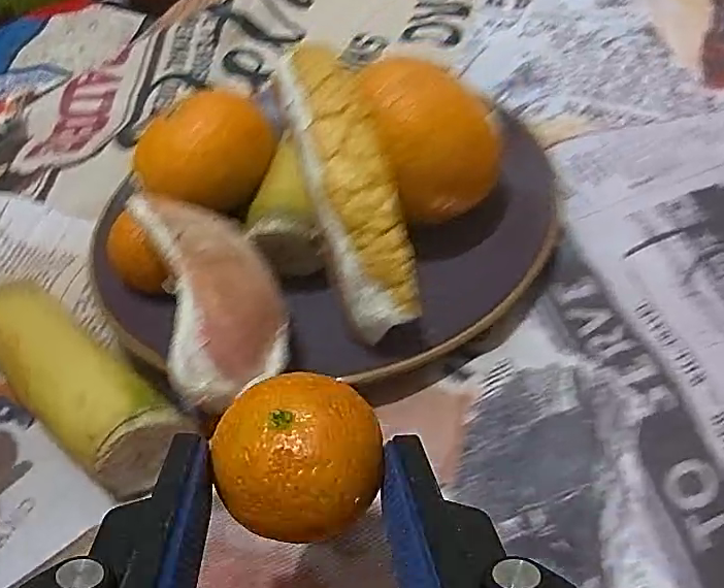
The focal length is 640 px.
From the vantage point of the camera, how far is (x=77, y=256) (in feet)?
0.912

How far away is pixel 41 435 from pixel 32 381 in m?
0.028

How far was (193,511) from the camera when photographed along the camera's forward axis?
9.5 centimetres

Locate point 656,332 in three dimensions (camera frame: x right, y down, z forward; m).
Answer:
(0.101, 0.013, 0.202)

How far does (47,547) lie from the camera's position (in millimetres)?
174

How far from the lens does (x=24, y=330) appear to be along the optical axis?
206 millimetres

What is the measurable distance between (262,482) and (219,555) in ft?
0.256

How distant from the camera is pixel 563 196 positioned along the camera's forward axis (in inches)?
9.86

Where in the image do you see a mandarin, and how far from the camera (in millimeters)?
(299, 454), 109 millimeters

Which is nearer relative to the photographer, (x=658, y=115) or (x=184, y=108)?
(x=184, y=108)

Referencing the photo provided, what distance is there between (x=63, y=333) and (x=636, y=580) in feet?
0.643

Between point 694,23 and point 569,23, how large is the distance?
0.295ft

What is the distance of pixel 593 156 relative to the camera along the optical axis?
26.5 centimetres

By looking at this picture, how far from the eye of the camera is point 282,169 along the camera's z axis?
0.245 m

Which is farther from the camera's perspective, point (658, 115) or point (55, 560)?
point (658, 115)

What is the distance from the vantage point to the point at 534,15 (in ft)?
1.326

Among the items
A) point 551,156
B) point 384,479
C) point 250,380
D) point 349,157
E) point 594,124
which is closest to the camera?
point 384,479

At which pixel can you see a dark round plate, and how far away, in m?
(516, 227), 0.233 m

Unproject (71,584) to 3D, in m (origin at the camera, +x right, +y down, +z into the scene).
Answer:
(-0.037, 0.038, 0.071)
